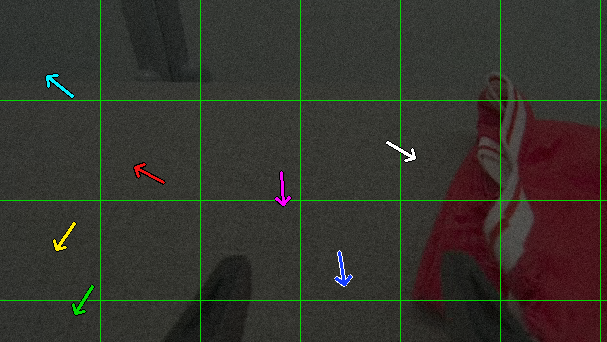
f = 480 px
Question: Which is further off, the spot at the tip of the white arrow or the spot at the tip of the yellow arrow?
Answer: spot at the tip of the white arrow

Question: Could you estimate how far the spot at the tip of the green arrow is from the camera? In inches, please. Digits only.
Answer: 7.5

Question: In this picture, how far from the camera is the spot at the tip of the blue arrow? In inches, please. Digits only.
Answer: 7.9

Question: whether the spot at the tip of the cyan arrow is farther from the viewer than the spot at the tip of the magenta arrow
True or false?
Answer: True.

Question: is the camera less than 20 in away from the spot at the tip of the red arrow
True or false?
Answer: True.

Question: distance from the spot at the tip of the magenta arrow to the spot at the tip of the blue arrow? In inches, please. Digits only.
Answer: 2.4

